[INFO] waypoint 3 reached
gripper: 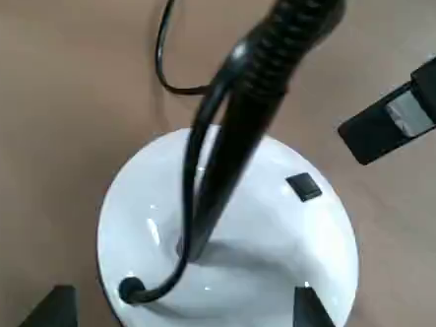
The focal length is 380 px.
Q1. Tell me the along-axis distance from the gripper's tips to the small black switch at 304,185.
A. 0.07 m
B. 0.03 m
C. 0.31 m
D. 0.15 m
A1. A

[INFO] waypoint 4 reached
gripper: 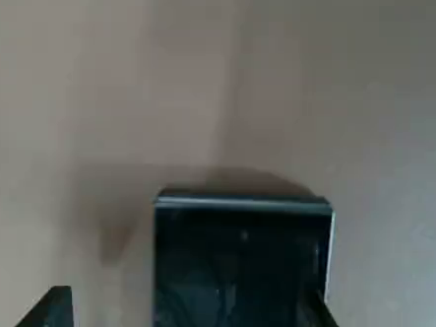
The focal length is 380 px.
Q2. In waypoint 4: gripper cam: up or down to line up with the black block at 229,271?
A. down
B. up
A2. B

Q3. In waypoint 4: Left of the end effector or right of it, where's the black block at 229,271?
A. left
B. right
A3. B

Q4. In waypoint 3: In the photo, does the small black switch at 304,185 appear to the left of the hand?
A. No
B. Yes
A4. A

